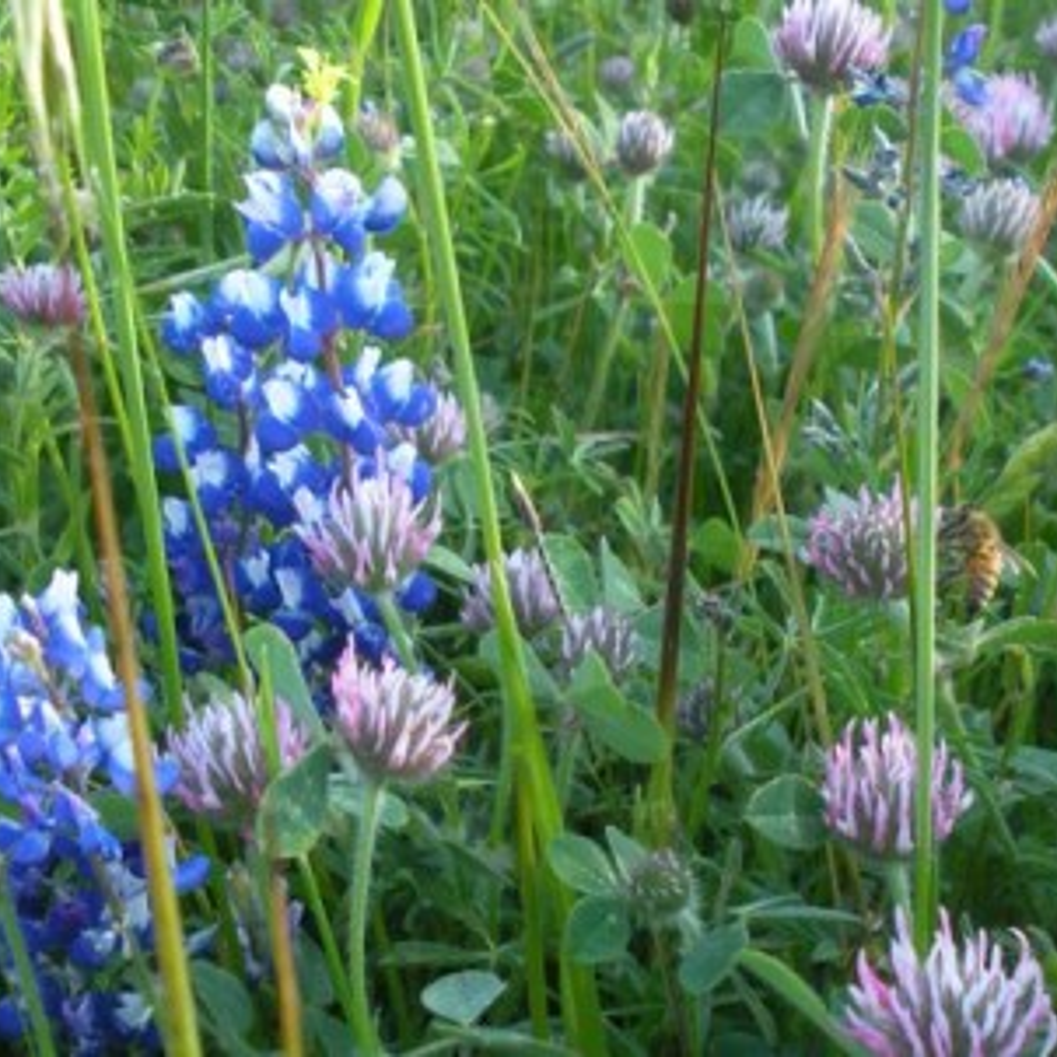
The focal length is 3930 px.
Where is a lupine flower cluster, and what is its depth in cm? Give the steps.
Position in the image: (306, 414)
Opposite edges: (306, 659), (313, 99)
Apparent size = sqrt((313 - 306)^2 + (659 - 99)^2) = 560 px
Real size ≈ 8.2 cm
Depth = focal length * real size / apparent size = 3930 * 8.2 / 560 = 57.5 cm
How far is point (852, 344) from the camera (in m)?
0.688
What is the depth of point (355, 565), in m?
0.528
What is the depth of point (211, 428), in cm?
59.1
